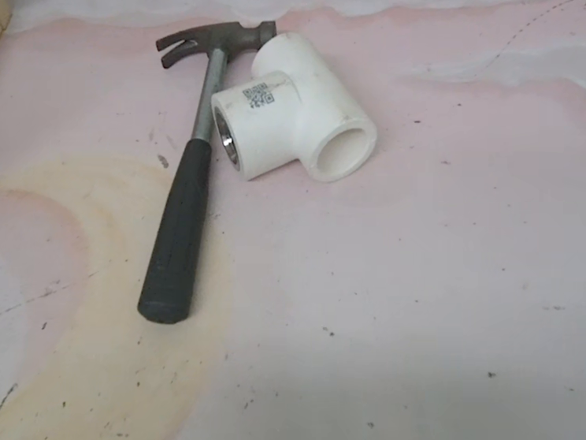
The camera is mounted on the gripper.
Operator: Tell me which of the point at (435,219) and the point at (476,99) sits nearer to the lens. Return JSON.
Robot: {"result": "point at (435,219)"}
Operator: Tell me which of the point at (70,37) and the point at (72,366) sits nearer to the lens. Return JSON.
Robot: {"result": "point at (72,366)"}
Operator: If you stretched a string from the point at (93,292) straight to the pipe tee @ (301,109), how long would it be? [millimetres] No need to be exact. Return JSON.
Robot: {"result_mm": 108}
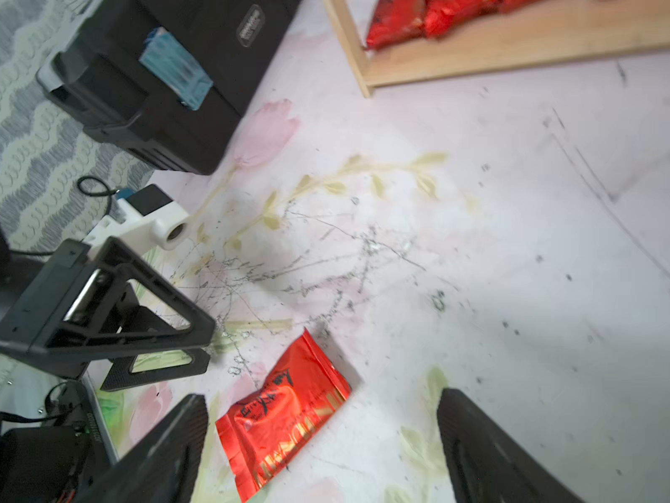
Operator: Tell me which of the tea bag @ (284,417) and the point at (412,68) sits nearer to the lens. Return JSON.
Robot: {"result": "tea bag @ (284,417)"}
Operator: Tell me which of the point at (77,297) and the point at (186,185) sits nearer to the lens. Return JSON.
Robot: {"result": "point at (77,297)"}
Operator: If you stretched a string from the point at (77,297) straight to the tea bag @ (284,417), how long would it be? [millimetres] No need to be exact. Return JSON.
Robot: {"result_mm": 141}
